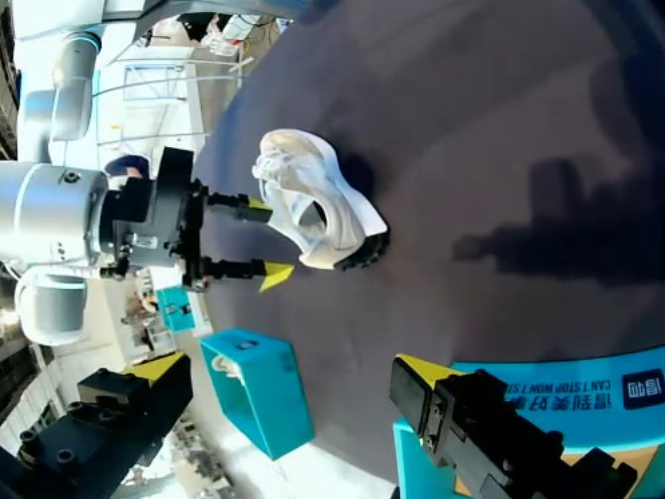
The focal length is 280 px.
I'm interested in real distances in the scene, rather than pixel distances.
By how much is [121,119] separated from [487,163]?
14.049ft

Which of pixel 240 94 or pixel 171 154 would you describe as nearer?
pixel 171 154

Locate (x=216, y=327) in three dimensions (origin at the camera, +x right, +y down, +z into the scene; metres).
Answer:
(-0.482, 0.329, 1.087)

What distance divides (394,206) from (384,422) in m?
0.380

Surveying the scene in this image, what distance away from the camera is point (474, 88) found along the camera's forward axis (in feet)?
0.840

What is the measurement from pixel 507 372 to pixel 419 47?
40.6 cm

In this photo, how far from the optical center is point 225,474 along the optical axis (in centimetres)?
709.1

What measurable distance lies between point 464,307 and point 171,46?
3.375m

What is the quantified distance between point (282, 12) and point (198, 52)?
2.856 m

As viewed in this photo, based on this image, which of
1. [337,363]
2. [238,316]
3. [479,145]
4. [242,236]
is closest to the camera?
[479,145]

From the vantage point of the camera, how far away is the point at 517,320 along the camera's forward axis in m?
0.270

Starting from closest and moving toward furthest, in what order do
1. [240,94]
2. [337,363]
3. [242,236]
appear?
[337,363]
[240,94]
[242,236]

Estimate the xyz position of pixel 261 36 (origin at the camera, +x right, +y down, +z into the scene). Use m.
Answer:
(-0.485, -1.676, 1.707)

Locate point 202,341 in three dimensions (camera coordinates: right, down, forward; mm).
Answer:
(-392, 287, 772)

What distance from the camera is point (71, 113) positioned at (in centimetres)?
32.8

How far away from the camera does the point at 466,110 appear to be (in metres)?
0.271

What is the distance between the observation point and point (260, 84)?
549 millimetres

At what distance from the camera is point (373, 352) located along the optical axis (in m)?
0.447

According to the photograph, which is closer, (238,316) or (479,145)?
(479,145)

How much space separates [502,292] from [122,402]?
1.121ft

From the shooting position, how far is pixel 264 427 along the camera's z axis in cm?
55.6

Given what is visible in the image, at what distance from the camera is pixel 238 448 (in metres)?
4.520
